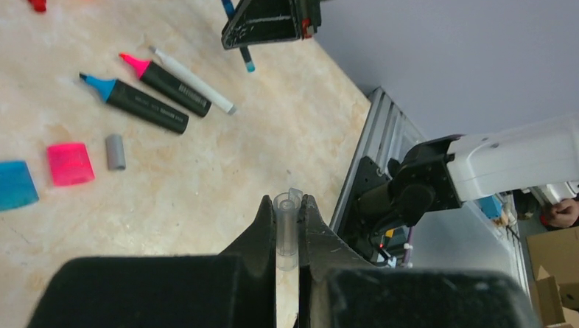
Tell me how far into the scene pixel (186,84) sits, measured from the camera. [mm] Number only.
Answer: 342
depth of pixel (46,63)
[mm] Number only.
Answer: 269
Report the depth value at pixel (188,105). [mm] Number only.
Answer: 334
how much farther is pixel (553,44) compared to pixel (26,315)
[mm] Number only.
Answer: 477
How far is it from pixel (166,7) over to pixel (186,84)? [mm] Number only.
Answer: 116
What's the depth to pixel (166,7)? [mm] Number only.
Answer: 380
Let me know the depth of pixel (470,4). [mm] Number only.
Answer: 514
